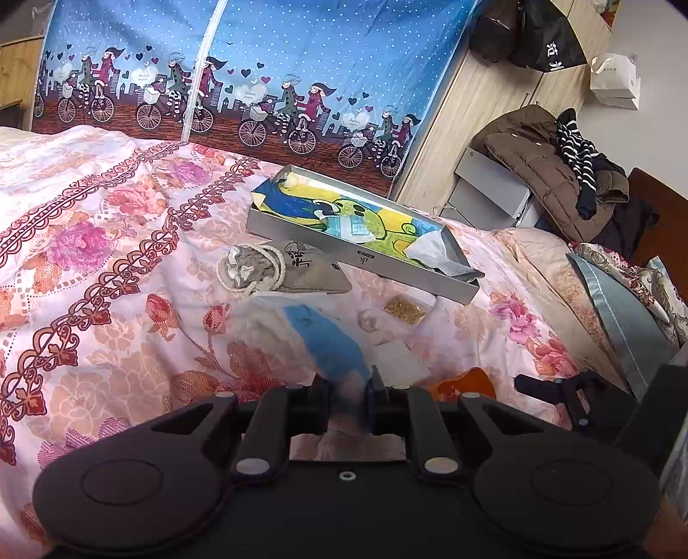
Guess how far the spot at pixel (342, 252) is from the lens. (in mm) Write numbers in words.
Four hundred fifty-three millimetres.
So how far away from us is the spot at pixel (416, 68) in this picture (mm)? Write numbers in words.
Nine hundred seventy-two millimetres.
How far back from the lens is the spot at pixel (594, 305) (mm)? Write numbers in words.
Six hundred ninety-seven millimetres.
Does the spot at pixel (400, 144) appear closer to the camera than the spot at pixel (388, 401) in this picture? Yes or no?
No.
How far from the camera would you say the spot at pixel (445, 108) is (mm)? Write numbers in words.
One thousand one hundred six millimetres.
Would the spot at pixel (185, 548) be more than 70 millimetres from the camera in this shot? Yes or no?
No.
